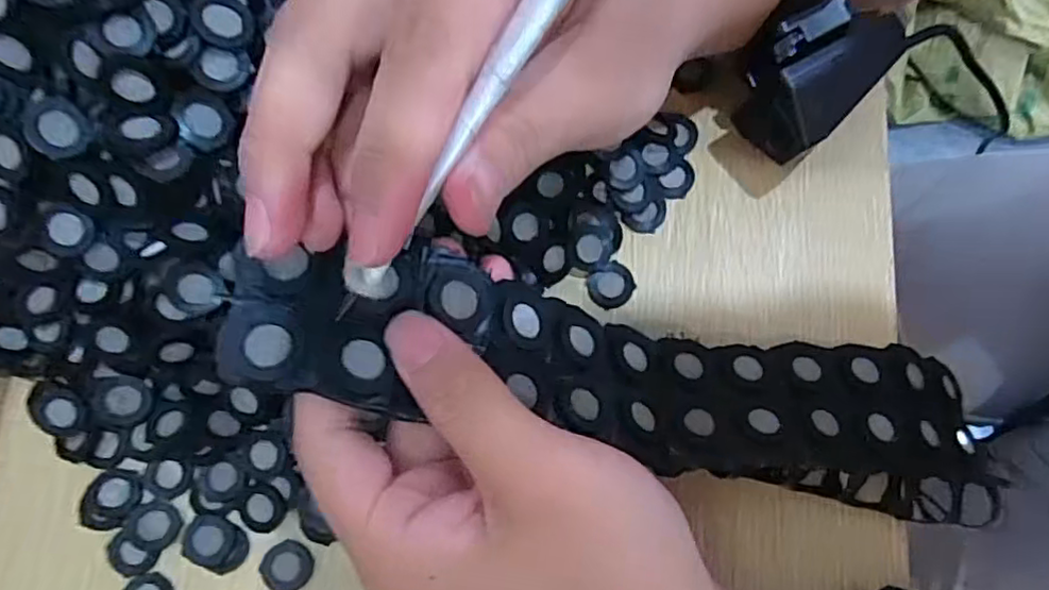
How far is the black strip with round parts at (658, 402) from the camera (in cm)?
22.8
